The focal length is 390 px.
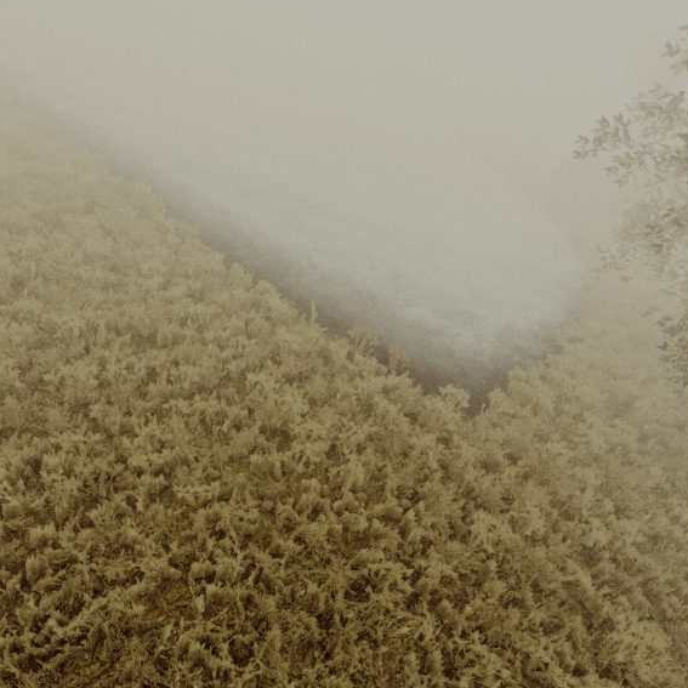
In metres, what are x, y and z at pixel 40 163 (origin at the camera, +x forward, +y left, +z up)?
(9.63, 7.86, 4.68)

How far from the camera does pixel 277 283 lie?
968cm

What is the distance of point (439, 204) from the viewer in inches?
854

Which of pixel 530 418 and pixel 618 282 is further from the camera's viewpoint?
pixel 618 282

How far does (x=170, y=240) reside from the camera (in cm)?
917

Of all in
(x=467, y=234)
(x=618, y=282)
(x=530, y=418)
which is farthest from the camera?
(x=467, y=234)

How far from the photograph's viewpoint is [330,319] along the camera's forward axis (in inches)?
358

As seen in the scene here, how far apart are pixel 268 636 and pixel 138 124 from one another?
804 inches

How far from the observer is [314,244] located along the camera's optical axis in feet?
40.5

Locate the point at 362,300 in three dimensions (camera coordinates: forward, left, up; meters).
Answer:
(10.30, -0.46, 1.17)

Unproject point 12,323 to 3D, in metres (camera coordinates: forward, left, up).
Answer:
(5.75, 5.11, 0.32)

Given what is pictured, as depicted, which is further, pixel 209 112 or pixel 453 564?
pixel 209 112

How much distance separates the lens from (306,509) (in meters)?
5.24

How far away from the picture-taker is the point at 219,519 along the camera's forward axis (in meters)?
4.79

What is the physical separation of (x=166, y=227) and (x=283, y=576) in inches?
350

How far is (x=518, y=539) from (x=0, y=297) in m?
9.12

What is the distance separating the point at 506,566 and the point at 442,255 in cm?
1199

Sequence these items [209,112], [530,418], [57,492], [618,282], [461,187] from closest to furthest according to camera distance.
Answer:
[57,492], [530,418], [618,282], [209,112], [461,187]

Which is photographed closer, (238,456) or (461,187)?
(238,456)

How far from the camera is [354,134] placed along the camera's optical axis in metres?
32.1
